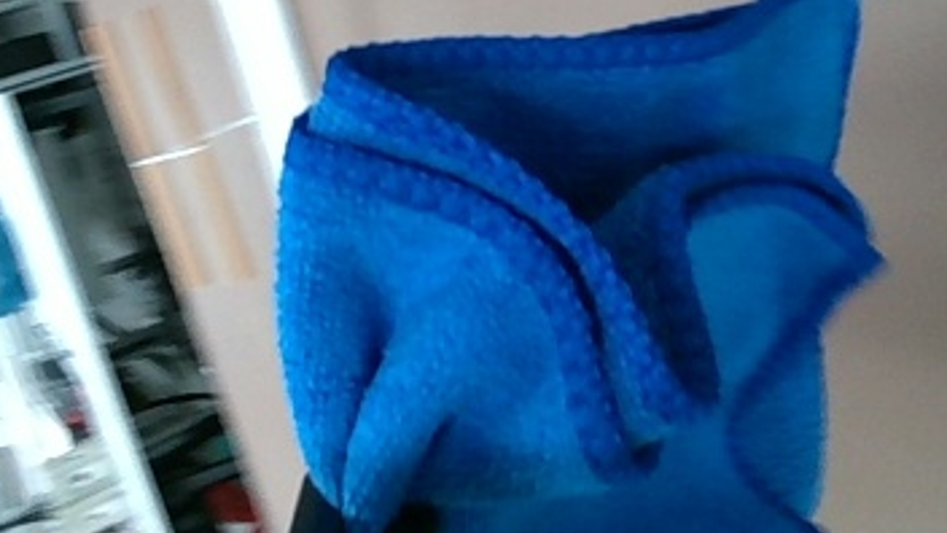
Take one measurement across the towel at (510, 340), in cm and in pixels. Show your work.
Real size ≈ 7.4 cm
Edges: (285, 364), (831, 307)
Apparent size = √((831 - 285)² + (364 - 307)²) = 549 px
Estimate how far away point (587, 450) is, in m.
0.13
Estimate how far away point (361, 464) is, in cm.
12.9
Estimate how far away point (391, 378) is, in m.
0.13
